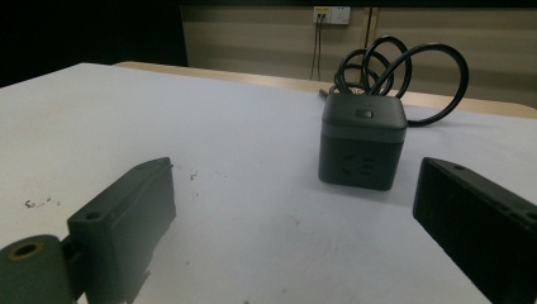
> Width of the black box at pixel [364, 118] greater than 100 mm?
No.
> If I'm looking through this camera, how far away is the black box at pixel [364, 118]?
About 197 mm.
